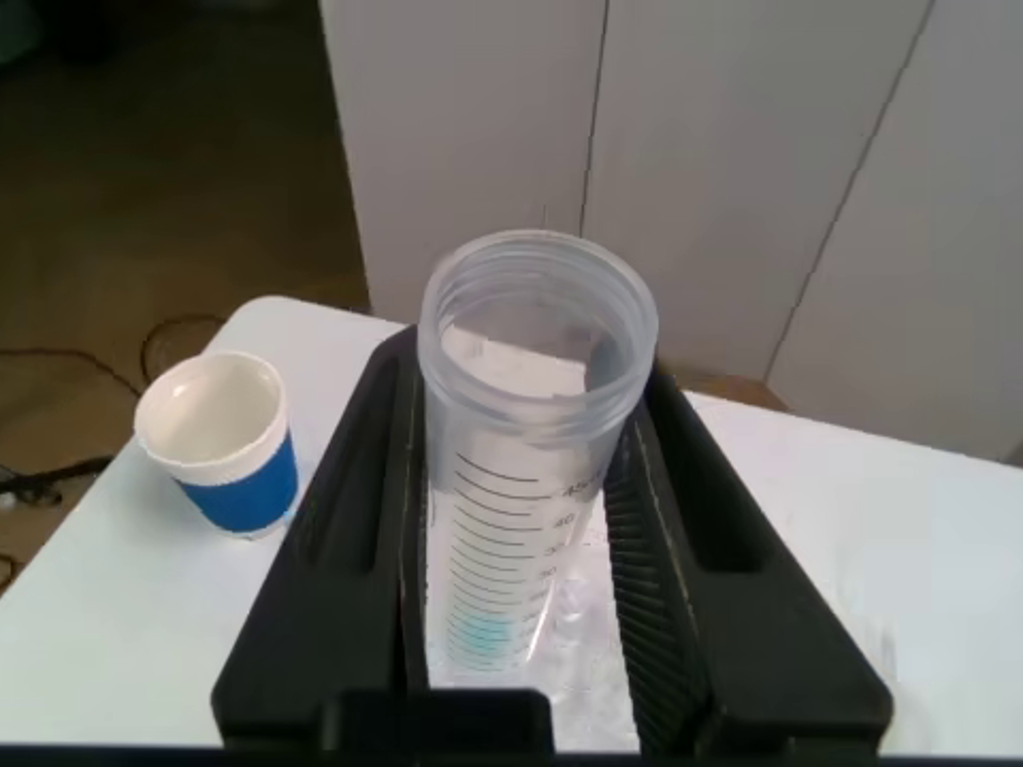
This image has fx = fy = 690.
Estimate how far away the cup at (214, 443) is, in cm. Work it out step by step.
Actual span ≈ 10.0 cm
Edges: (201, 357), (229, 531)
Span in pixels = √((229 − 201)² + (531 − 357)²) = 176 px
Depth = focal length × actual span ÷ span in pixels = 690 × 10.0 ÷ 176 = 39.2 cm
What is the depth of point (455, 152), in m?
1.085
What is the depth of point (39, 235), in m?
1.969
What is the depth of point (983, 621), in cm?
35.5
